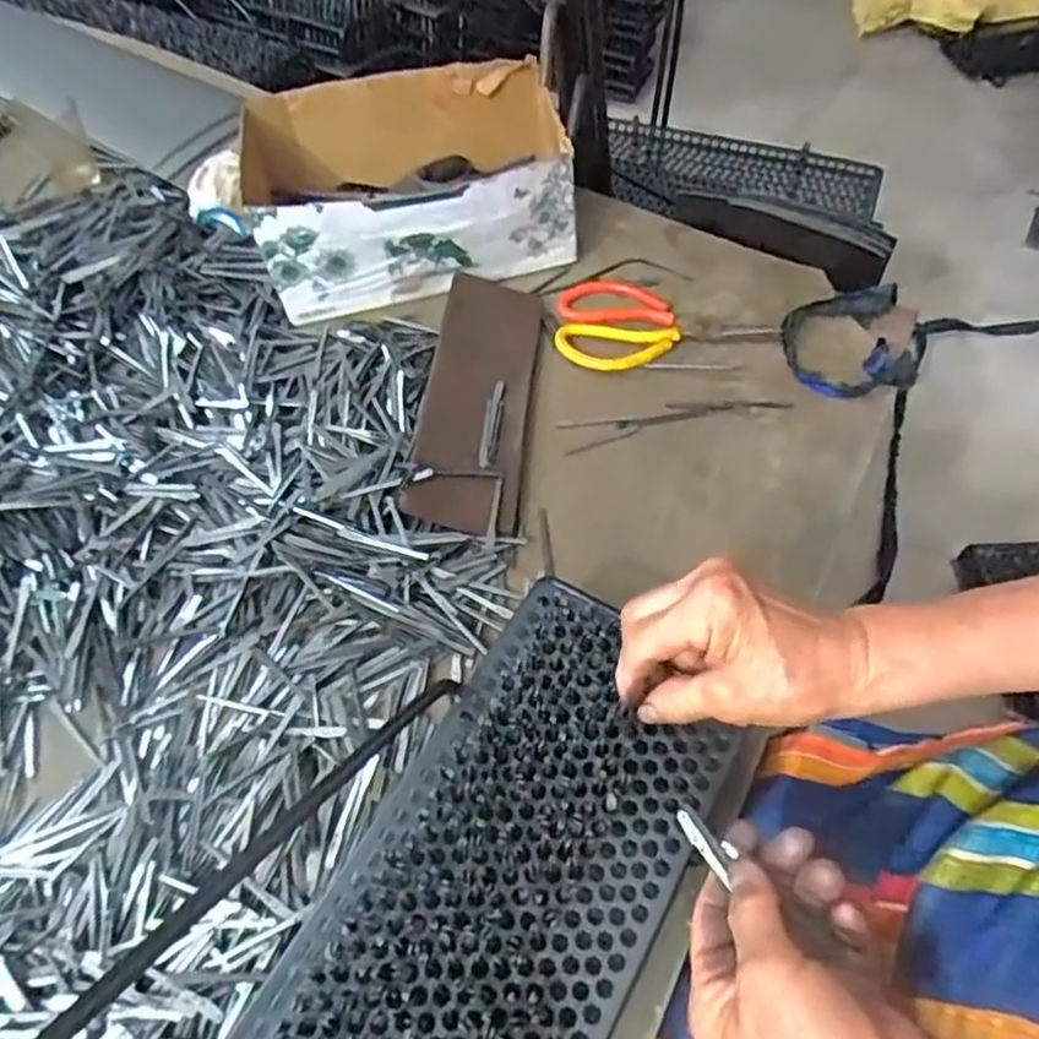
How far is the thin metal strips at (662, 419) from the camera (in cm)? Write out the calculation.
Endpoints: (565, 451), (792, 404)
Real size ≈ 19.0 cm
Size in the image = √((792 − 565)² + (451 − 404)²) = 232 px
Focal length ≈ 780 px
Depth = focal length × real size ÷ size in the image = 780 × 19.0 ÷ 232 = 63.9 cm
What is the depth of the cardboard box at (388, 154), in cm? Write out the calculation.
Endpoints: (246, 216), (571, 143)
Real size ≈ 31.4 cm
Size in the image = √((571 − 246)² + (216 − 143)²) = 333 px
Depth = focal length × real size ÷ size in the image = 780 × 31.4 ÷ 333 = 73.5 cm
